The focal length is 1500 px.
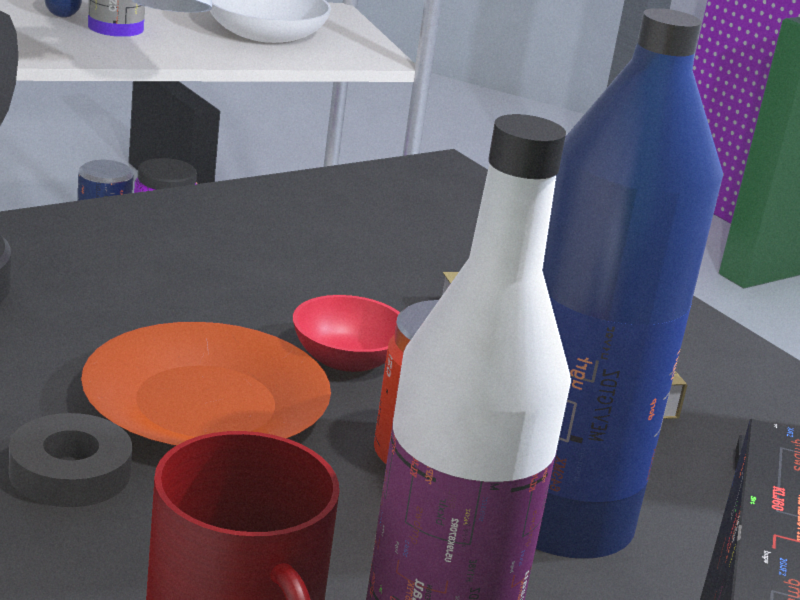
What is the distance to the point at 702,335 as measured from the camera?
1151 mm

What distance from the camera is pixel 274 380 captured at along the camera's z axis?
99.1 cm

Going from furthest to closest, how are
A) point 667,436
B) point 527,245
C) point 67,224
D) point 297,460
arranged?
1. point 67,224
2. point 667,436
3. point 297,460
4. point 527,245

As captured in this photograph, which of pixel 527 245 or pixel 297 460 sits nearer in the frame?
pixel 527 245

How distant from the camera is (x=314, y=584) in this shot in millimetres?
697

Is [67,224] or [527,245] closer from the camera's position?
[527,245]

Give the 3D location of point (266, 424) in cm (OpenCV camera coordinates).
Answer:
(-8.4, 7.9, 94.6)

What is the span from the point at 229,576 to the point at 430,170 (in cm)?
75.8

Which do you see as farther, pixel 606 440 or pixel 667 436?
pixel 667 436

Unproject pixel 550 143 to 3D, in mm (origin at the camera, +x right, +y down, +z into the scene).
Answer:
(61, -64, 612)

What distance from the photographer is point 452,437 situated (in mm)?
649

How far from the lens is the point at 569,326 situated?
81.2cm

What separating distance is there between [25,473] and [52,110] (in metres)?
2.433

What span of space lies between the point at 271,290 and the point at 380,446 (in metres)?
0.236

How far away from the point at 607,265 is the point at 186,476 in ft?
0.801

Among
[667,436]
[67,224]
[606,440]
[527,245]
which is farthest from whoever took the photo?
[67,224]

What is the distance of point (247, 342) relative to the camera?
1017 mm

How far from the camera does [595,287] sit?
2.611 ft

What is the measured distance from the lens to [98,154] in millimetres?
2991

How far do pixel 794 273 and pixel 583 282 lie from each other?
219.8cm

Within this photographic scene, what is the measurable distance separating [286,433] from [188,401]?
8.1cm

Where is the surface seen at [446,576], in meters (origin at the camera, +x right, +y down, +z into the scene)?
(0.021, 0.125, 0.680)

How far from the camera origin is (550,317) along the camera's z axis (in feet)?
2.143
